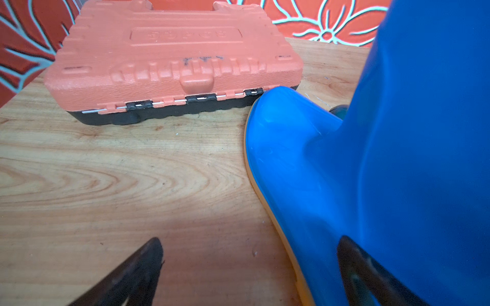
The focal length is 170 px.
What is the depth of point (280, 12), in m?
0.389
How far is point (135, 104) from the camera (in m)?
0.188
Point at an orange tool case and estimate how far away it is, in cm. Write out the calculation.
Pixel: (172, 66)
Edge pixels: (53, 62), (302, 62)
Size in pixels = 302 - 53 = 249 px
Real size ≈ 27.1 cm
Depth = focal length * real size / size in pixels = 170 * 27.1 / 249 = 18.5 cm
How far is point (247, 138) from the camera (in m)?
0.186
